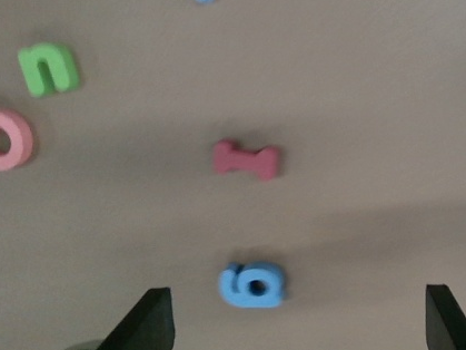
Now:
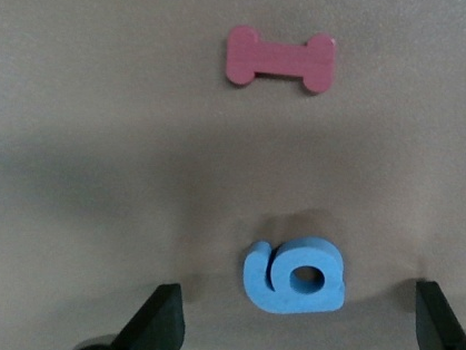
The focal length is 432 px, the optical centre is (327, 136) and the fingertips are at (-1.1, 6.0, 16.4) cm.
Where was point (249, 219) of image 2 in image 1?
[224, 249]
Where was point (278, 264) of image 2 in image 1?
[240, 278]
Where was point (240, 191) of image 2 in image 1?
[219, 232]
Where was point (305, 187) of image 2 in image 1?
[259, 232]
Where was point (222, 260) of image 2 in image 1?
[206, 272]
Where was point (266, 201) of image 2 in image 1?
[235, 239]
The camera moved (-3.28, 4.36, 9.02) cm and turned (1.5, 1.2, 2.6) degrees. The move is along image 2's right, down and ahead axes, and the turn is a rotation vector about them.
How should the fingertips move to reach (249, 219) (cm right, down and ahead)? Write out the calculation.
Same point in image 1: (224, 249)
Lens distortion: small
Corrected for the turn = (224, 249) rotated by (-1.5, -1.2, -2.6) degrees = (219, 267)
Parallax in y = 267 − 219 = 48 px
Pixels from centre = 267 − 136 = 131 px
Depth = (focal length × move down − pixels from centre × move ahead) / parallax = (432 × 4.36 − 131 × 9.02) / 48 = (1883.52 − 1181.62) / 48 = 701.9 / 48 = 14.6 cm
Right of the camera = (x − centre x) × depth / focal length = (249 − 327) × 14.6 / 432 = -2.6 cm
Down from the camera = (y − centre y) × depth / focal length = (219 − 136) × 14.6 / 432 = 2.8 cm
From the fingertips = (right, down, depth) − fingertips = (-2.6, 2.8, 14.6) − (-1.1, 6.0, 16.4) = (-1.5, -3.2, -1.8) cm
Is that point where the fingertips would close? no
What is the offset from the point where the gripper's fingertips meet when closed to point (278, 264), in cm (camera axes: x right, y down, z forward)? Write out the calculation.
Same point in image 1: (240, 278)
Lens distortion: small
Corrected for the turn = (240, 278) rotated by (-1.5, -1.2, -2.6) degrees = (237, 295)
Parallax in x = 237 − 278 = -41 px
Pixels from centre = 237 − 327 = -90 px
Depth = (focal length × move right − pixels from centre × move ahead) / parallax = (432 × (-3.28) − (-90) × 9.02) / (-41) = (-1416.96 − (-811.8)) / (-41) = -605.16 / (-41) = 14.8 cm
Right of the camera = (x − centre x) × depth / focal length = (278 − 327) × 14.8 / 432 = -1.7 cm
Down from the camera = (y − centre y) × depth / focal length = (264 − 136) × 14.8 / 432 = 4.4 cm
From the fingertips = (right, down, depth) − fingertips = (-1.7, 4.4, 14.8) − (-1.1, 6.0, 16.4) = (-0.6, -1.6, -1.6) cm
Is that point where the fingertips would close? maybe
